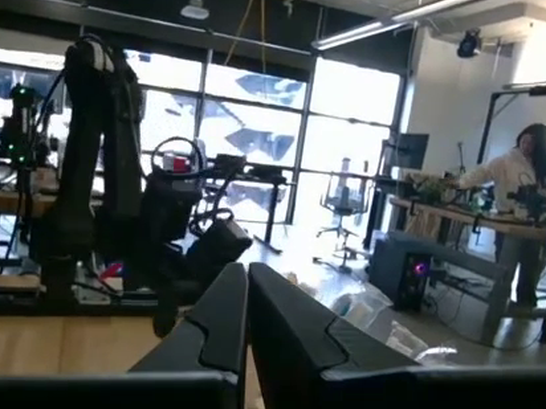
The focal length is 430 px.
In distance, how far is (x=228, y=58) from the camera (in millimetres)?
4705

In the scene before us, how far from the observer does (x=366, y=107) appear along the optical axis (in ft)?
17.265

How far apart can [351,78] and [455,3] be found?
133.4cm

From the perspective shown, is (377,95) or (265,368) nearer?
(265,368)

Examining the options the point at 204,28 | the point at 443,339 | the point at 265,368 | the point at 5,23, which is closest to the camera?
the point at 265,368

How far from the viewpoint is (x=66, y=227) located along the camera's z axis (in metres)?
0.602

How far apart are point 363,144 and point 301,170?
0.810 meters

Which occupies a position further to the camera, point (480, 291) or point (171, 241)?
point (480, 291)

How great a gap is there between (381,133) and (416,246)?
213.1 cm

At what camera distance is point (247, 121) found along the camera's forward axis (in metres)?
4.912

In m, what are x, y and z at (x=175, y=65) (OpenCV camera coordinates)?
(-1.052, -1.492, 4.541)

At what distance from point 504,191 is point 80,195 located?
3.681 m

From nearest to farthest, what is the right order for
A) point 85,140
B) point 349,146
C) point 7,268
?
point 85,140 → point 7,268 → point 349,146

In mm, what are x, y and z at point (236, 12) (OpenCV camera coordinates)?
(-402, -2056, 4618)

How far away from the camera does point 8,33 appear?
377.6cm

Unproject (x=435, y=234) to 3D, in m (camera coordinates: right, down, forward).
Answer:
(1.399, 0.270, 3.985)

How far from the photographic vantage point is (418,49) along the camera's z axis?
193.51 inches

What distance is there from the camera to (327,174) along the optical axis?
5.188 m

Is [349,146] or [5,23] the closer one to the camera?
[5,23]

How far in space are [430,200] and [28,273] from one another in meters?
3.771

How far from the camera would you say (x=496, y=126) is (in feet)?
13.776

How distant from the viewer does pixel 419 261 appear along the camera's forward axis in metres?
3.510

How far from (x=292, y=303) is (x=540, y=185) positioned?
12.675ft
